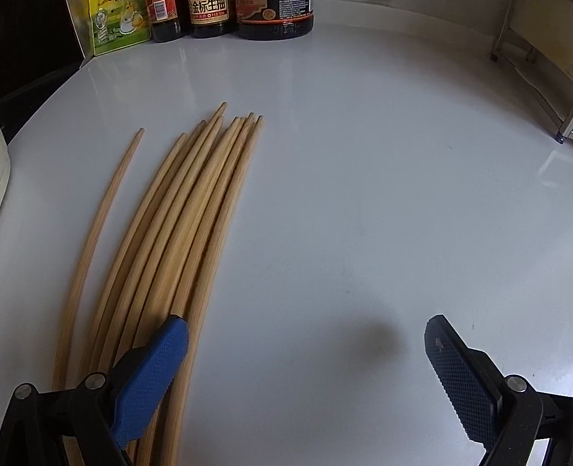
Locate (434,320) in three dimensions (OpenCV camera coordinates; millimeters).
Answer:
(54, 32, 95)

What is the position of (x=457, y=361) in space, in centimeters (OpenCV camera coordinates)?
(5.3, 4.0, 7.5)

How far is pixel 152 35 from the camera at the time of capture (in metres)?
0.359

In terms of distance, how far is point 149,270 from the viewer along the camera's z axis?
0.432 ft

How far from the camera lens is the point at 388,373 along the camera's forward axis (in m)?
0.109

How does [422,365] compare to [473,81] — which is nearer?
[422,365]

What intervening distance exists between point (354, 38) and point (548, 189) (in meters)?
0.288

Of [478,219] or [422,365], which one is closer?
[422,365]

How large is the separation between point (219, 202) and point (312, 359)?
9.4 cm

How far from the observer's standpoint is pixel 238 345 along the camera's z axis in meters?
0.119

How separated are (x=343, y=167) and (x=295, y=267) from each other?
7.3cm

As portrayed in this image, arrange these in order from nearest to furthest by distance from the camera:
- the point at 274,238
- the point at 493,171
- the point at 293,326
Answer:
the point at 293,326, the point at 274,238, the point at 493,171

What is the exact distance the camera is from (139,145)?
0.199 meters

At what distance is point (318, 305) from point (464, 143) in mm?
172

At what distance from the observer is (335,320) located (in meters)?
0.124

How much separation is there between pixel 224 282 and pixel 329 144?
0.367 feet

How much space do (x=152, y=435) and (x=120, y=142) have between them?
207 millimetres

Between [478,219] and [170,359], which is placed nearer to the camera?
[170,359]

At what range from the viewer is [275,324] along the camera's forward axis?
12.4 centimetres

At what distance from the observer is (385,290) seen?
13.0cm

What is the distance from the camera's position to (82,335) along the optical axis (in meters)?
0.120

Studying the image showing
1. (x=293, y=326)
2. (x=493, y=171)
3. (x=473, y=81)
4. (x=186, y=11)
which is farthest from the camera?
(x=186, y=11)

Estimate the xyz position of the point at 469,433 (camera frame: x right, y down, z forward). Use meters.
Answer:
(0.052, 0.058, 0.059)
